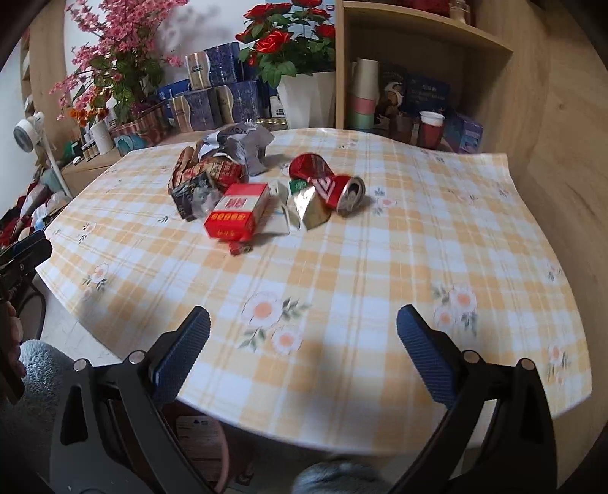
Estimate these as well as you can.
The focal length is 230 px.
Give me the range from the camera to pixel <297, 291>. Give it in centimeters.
roughly 23.0 cm
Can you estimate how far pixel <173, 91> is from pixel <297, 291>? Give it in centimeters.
roughly 108.0 cm
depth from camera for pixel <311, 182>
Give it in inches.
roughly 11.1 in
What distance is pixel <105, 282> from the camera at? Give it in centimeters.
roughly 23.7 cm
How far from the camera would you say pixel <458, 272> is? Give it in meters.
roughly 0.234 m
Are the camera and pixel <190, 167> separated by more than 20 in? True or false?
false
